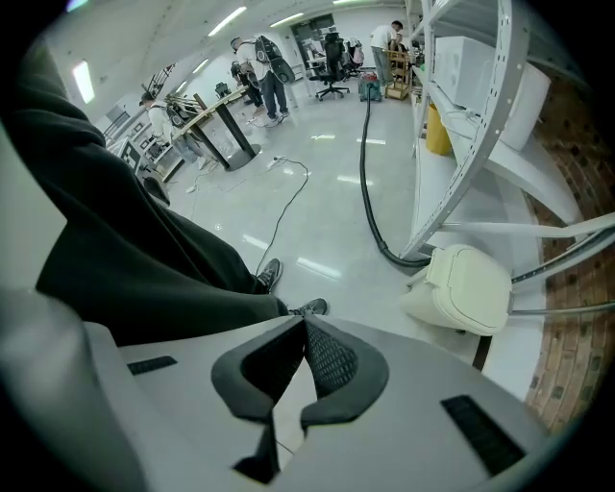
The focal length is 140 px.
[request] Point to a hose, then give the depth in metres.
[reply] <363, 174>, 0.970 metres
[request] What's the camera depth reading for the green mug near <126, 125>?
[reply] green mug not visible
